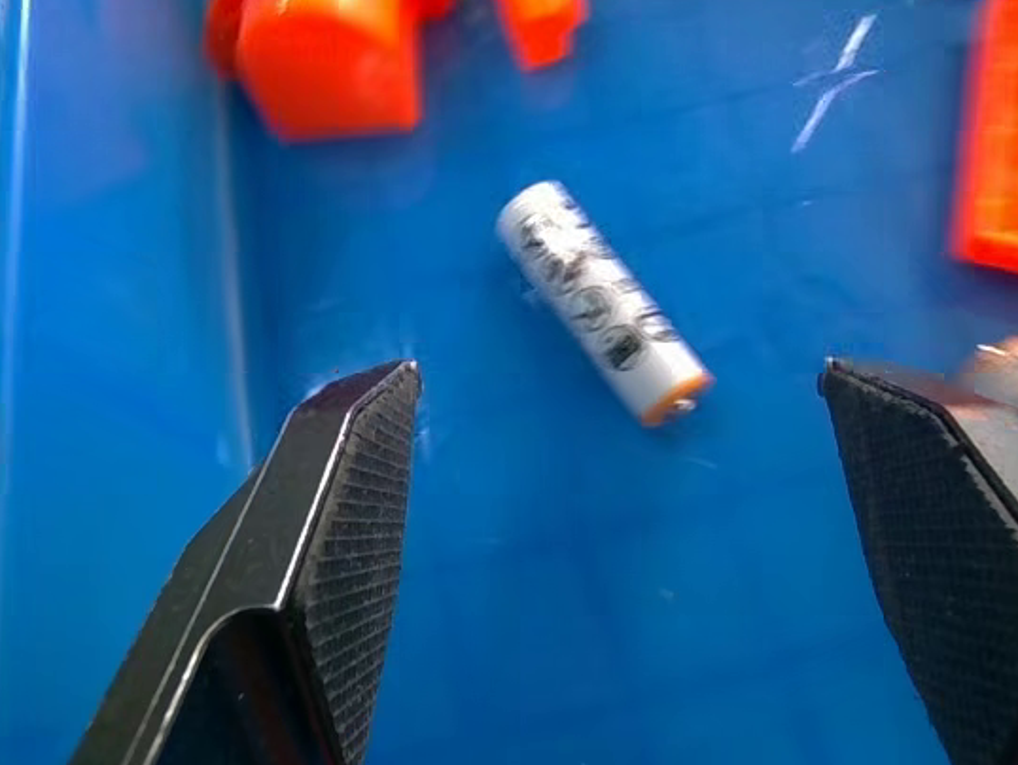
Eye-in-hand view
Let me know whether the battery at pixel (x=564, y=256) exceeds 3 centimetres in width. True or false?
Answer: False.
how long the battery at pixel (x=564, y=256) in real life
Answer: My estimate is 5.0 centimetres.
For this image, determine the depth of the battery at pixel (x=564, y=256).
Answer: The battery at pixel (x=564, y=256) sits about 13.3 centimetres away.
